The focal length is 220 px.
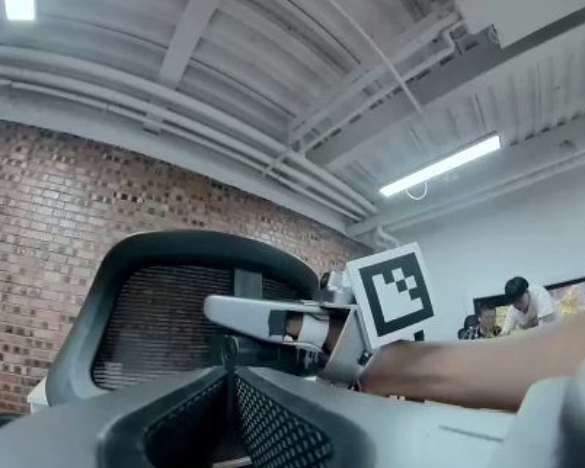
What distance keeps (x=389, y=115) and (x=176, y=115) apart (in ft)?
5.833

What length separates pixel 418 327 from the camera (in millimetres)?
156

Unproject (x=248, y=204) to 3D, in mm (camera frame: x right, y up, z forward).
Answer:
(-415, 285, 2082)

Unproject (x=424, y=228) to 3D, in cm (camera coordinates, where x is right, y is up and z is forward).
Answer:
(188.5, 11.6, 309.6)

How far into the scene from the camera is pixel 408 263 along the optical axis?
169mm

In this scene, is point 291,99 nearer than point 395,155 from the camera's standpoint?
Yes

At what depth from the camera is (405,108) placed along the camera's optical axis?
1809 mm

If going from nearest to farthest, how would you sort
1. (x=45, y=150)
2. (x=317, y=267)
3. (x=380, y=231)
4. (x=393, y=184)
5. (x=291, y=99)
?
1. (x=45, y=150)
2. (x=291, y=99)
3. (x=393, y=184)
4. (x=317, y=267)
5. (x=380, y=231)

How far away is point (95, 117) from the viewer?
1.229 m

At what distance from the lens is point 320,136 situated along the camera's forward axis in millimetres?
1995

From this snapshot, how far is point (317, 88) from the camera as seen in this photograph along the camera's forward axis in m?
1.782

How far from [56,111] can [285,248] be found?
2412 millimetres

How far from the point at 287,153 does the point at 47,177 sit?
1874 millimetres

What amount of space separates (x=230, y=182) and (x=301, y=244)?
1014mm

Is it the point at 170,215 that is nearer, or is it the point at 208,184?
the point at 170,215

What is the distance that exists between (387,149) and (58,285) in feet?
10.534

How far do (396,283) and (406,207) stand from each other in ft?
9.862

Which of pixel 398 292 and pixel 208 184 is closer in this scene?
pixel 398 292

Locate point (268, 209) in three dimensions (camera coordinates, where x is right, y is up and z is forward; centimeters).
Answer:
(-24.0, 25.7, 226.2)

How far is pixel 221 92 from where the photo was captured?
5.613 ft

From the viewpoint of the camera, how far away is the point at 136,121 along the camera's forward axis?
148.7 centimetres

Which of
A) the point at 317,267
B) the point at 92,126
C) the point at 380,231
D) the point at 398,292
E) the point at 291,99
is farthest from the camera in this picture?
the point at 380,231

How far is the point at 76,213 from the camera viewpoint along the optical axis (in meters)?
0.995
